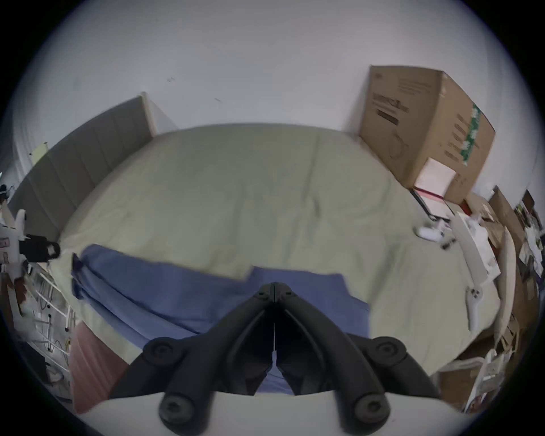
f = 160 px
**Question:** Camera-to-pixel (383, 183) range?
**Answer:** about 48.6 centimetres

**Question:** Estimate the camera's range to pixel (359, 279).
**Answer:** about 25.7 centimetres

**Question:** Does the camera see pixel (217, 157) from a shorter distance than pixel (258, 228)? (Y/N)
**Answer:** N

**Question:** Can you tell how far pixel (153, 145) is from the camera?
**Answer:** about 75.2 centimetres

